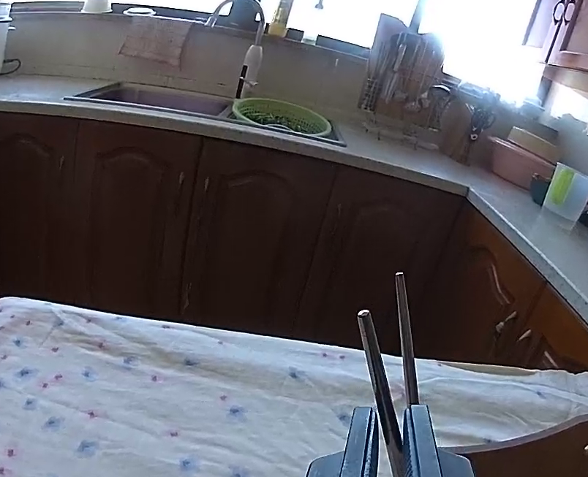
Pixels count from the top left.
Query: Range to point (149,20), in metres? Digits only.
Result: 1.460
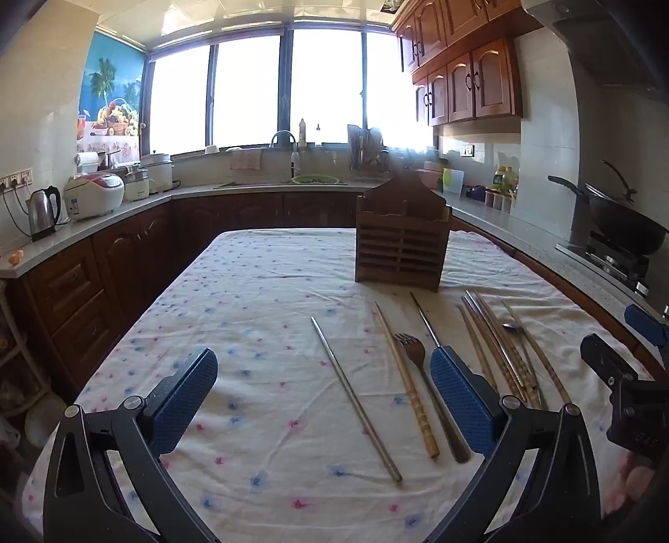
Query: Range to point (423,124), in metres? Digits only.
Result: 1.573
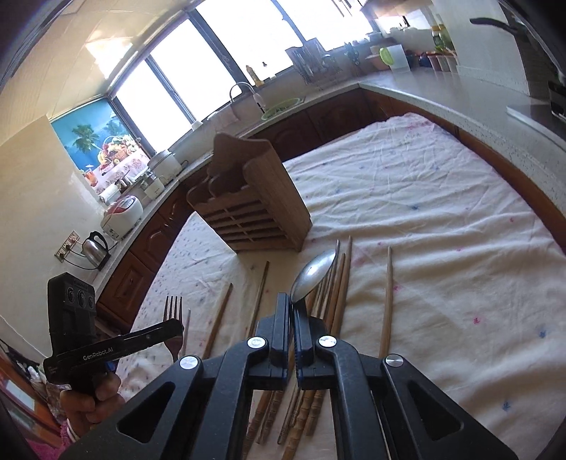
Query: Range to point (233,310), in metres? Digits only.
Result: 0.285
